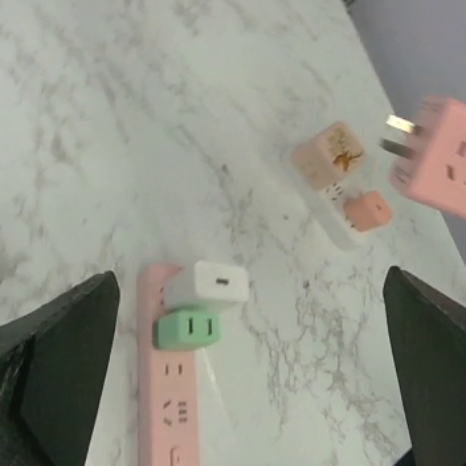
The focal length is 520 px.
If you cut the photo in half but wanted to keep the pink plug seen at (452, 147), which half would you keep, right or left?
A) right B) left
A
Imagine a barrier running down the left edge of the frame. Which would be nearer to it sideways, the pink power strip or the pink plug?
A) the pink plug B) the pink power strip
B
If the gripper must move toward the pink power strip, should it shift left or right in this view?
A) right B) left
B
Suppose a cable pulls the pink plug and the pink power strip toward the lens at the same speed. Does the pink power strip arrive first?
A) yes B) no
B
